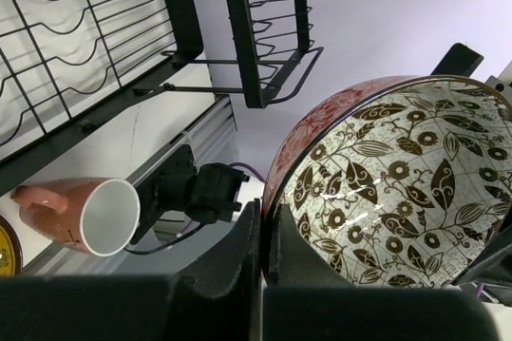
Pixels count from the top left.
> Someone wants to drag the yellow patterned plate @ (0, 243) to the dish rack @ (91, 20). Do they drag it right or left in the picture?
Right.
> In terms of width, is the mug @ (70, 219) smaller than 9.5 cm? True or false?
True.
> Picture-wise, is the dish rack @ (91, 20) up or down from the yellow patterned plate @ (0, 243)?
Up.
> Compared to the mug @ (70, 219), which way vertically is the dish rack @ (91, 20) in the image, down or up?
Up.
